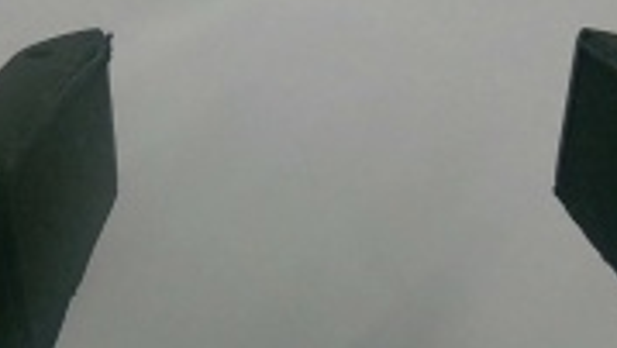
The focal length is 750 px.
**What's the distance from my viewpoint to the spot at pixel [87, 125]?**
The spot at pixel [87, 125] sits about 9.4 centimeters away.

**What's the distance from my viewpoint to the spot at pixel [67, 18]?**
The spot at pixel [67, 18] sits about 20.8 centimeters away.

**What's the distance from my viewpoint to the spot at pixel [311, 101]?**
The spot at pixel [311, 101] sits about 19.4 centimeters away.

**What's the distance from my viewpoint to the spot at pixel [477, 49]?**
The spot at pixel [477, 49] sits about 20.7 centimeters away.

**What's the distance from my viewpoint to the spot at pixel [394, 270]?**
The spot at pixel [394, 270] sits about 16.9 centimeters away.

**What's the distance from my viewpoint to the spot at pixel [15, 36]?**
The spot at pixel [15, 36] sits about 20.3 centimeters away.

